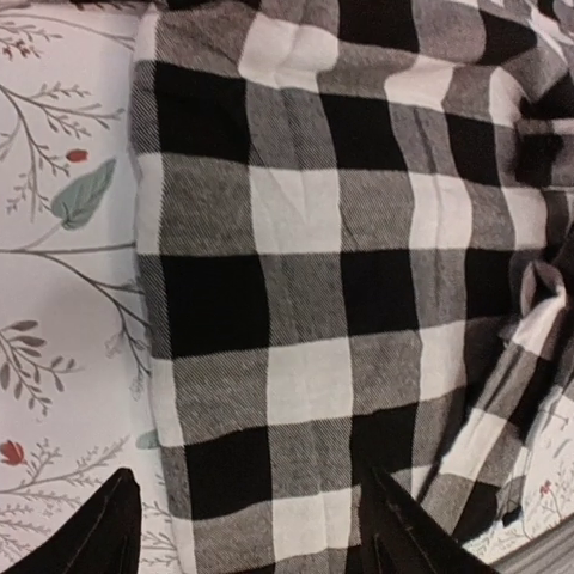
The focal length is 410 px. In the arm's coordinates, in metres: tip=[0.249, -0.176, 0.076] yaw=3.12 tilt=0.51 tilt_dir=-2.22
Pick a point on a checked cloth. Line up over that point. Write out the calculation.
Checked cloth: pixel (384, 224)
Where the gripper would land: (200, 407)
Gap right in the picture: about 0.089 m
Gap up in the picture: about 0.075 m
Picture right, in the arm's axes = (cos(yaw), sin(yaw)) = (cos(3.12), sin(3.12)) = (-1.000, 0.022)
Picture up, in the arm's axes = (-sin(yaw), cos(yaw)) = (-0.022, -1.000)
Move = gap right * picture right + gap up * picture up = 0.089 * (-1.000, 0.022) + 0.075 * (-0.022, -1.000) = (-0.091, -0.073) m
Target = tip + move = (0.249, -0.176) + (-0.091, -0.073) = (0.158, -0.249) m
Length of the move = sqrt((-0.091)^2 + (-0.073)^2) = 0.117 m
Lined up before moving (within 0.02 m)? 0.117 >= 0.02, so no
